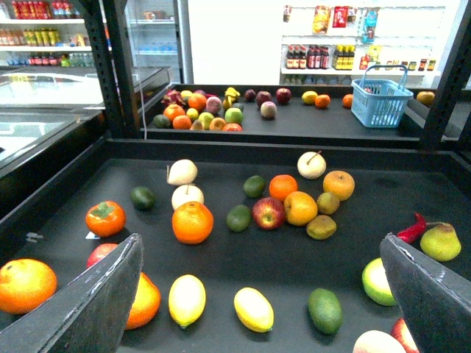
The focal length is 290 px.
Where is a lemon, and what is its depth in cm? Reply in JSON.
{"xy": [187, 299], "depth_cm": 51.2}
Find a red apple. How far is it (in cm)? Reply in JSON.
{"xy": [268, 213], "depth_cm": 72.7}
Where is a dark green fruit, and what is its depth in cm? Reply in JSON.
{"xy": [324, 309], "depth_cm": 50.2}
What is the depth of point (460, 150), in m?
1.036
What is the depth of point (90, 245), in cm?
70.3
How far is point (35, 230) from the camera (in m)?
0.742
